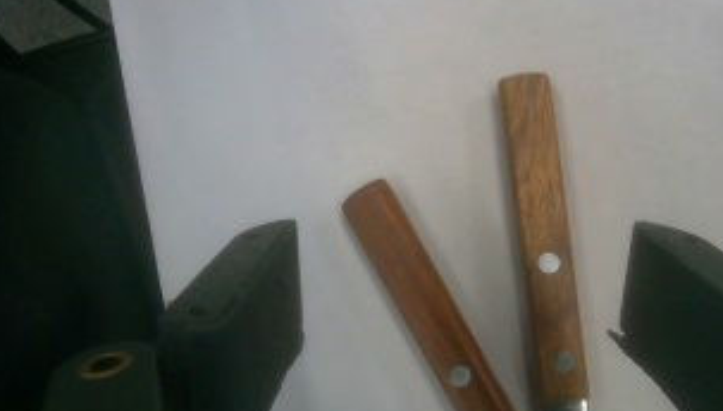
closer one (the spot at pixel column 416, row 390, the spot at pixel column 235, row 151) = the spot at pixel column 416, row 390
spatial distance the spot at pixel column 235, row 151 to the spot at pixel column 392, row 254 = 6.8 centimetres
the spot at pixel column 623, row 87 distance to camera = 16.2 centimetres
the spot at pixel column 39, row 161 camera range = 23.4 centimetres
